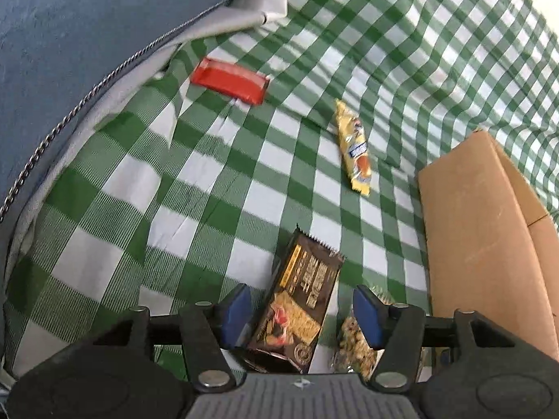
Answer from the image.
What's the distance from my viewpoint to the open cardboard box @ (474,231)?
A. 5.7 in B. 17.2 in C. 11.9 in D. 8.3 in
C. 11.9 in
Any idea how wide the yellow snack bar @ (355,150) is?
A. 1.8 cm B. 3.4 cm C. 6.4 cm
B. 3.4 cm
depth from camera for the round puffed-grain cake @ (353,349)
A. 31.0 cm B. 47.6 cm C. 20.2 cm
C. 20.2 cm
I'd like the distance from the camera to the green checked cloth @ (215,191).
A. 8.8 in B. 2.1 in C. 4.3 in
A. 8.8 in
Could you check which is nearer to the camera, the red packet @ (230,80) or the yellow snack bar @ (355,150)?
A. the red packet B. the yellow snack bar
A. the red packet
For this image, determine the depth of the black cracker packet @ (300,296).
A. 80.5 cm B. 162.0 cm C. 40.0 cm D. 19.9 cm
D. 19.9 cm
